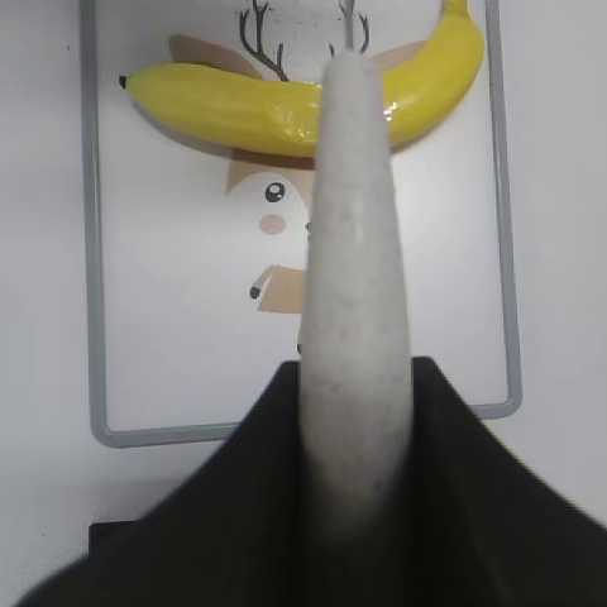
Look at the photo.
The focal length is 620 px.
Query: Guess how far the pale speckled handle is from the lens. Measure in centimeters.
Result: Roughly 10.1 centimetres from the viewpoint.
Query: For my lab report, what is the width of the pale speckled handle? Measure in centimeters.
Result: 1.7 centimetres, roughly.
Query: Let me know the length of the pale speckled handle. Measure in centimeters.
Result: It comes to about 8.4 centimetres.
